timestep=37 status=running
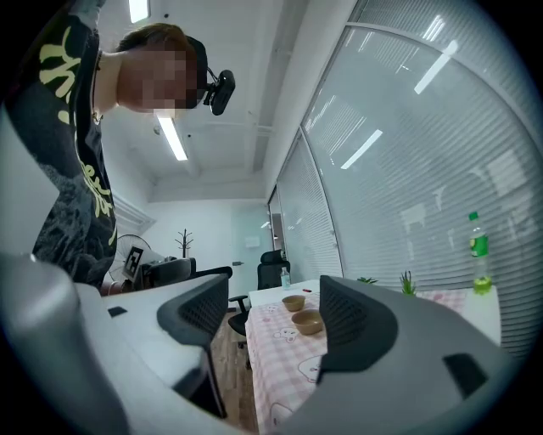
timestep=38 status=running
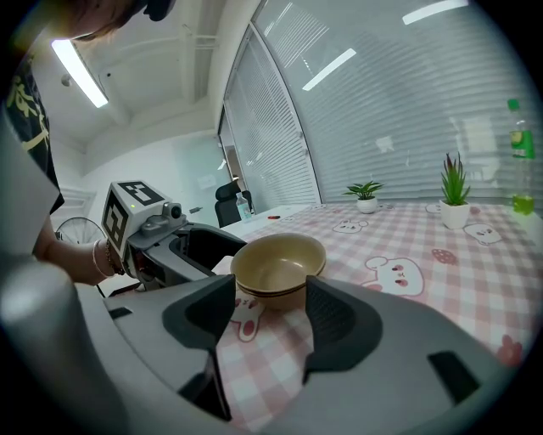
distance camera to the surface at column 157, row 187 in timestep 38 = 176 cm
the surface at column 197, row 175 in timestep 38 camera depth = 209 cm
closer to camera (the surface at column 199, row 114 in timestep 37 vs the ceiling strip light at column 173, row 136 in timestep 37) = The ceiling strip light at column 173, row 136 in timestep 37
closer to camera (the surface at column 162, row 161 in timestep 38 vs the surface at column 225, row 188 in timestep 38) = The surface at column 225, row 188 in timestep 38
